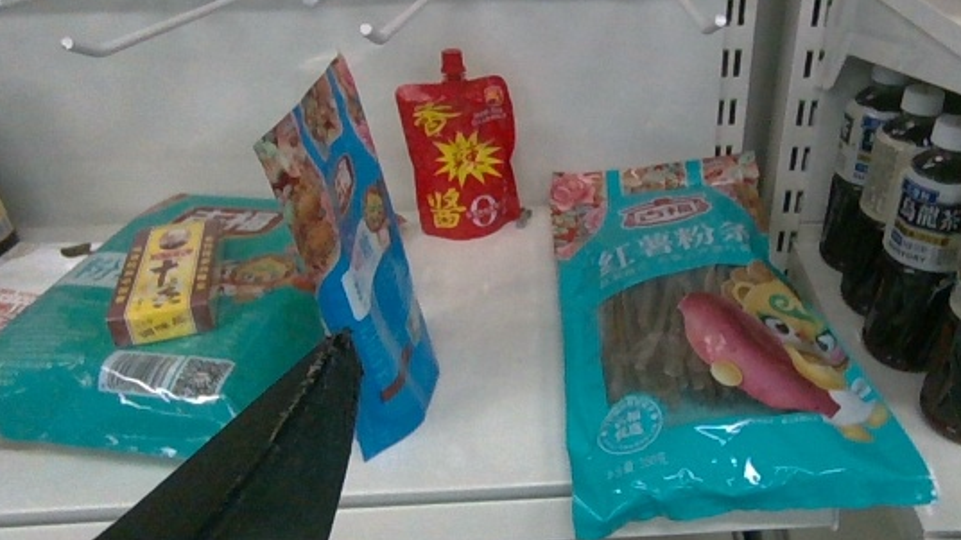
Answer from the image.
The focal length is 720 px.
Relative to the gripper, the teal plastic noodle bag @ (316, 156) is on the left.
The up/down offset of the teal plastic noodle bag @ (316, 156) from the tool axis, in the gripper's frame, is 0.108 m down.
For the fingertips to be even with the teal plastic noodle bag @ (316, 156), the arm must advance 0.275 m.
